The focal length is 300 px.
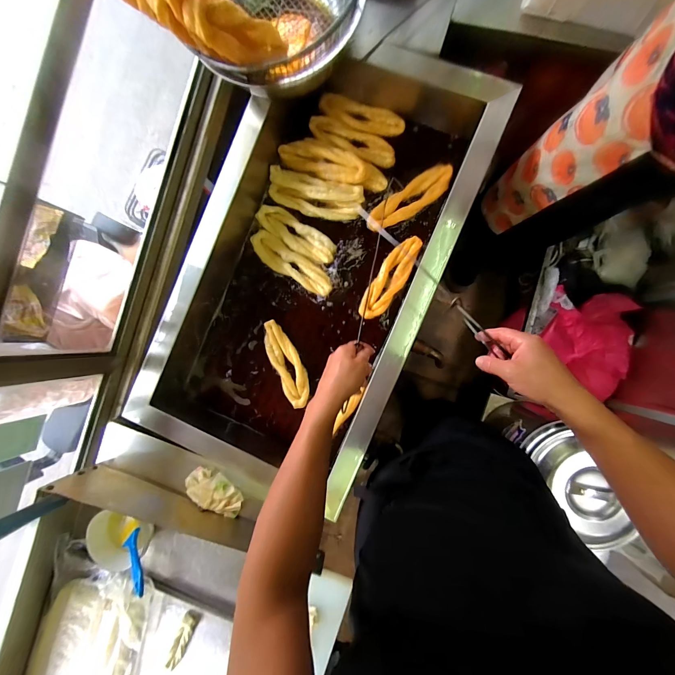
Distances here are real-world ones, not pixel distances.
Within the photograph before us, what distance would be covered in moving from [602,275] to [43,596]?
6.454ft

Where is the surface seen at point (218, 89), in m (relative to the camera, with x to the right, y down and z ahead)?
(-0.316, -0.663, 0.791)

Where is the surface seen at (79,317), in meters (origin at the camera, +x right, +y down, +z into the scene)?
(-1.046, -0.082, 1.212)

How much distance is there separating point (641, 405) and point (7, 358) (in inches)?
65.01

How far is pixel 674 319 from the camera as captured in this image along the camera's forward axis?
3.085ft

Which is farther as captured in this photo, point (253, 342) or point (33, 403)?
point (33, 403)

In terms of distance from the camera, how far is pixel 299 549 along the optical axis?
1.116ft

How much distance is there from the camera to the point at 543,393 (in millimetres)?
361

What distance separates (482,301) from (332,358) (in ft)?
4.132

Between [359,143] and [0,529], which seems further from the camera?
[359,143]

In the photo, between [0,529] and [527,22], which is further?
[527,22]

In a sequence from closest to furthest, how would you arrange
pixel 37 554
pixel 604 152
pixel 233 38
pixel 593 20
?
1. pixel 233 38
2. pixel 604 152
3. pixel 593 20
4. pixel 37 554

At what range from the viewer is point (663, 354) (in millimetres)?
948

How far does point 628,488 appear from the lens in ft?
1.071

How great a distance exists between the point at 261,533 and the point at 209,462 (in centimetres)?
44.5

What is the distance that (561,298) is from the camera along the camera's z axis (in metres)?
1.088

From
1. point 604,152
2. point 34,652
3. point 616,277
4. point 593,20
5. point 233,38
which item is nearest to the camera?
point 233,38

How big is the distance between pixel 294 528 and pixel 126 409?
645mm

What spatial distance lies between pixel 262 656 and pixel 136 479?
669 millimetres

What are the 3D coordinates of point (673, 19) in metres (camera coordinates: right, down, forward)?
(0.467, -0.442, 0.407)

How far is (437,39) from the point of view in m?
0.671

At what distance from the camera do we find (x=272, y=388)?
819mm

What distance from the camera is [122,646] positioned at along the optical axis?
2.284ft
